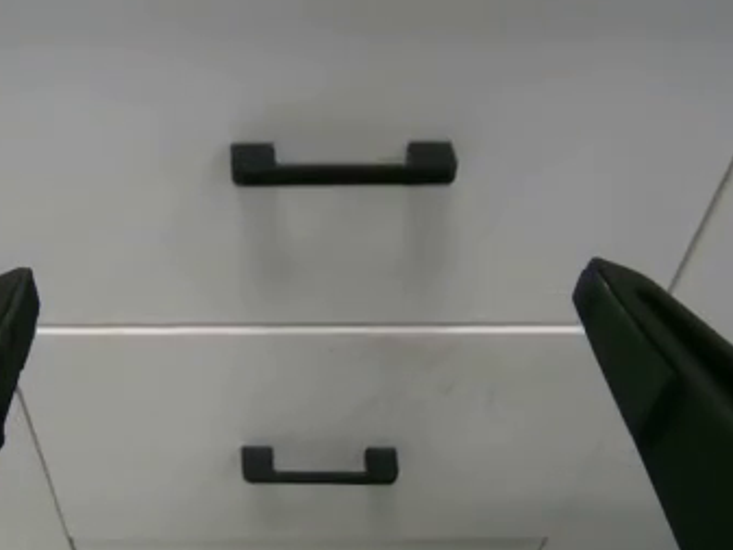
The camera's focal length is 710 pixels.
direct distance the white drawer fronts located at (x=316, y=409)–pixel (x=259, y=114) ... 7.1 in
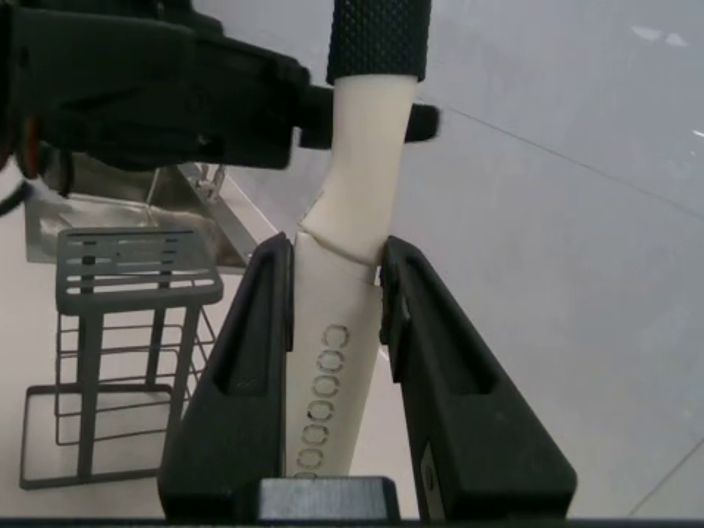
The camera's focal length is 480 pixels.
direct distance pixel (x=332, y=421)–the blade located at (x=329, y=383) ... 0.5 in
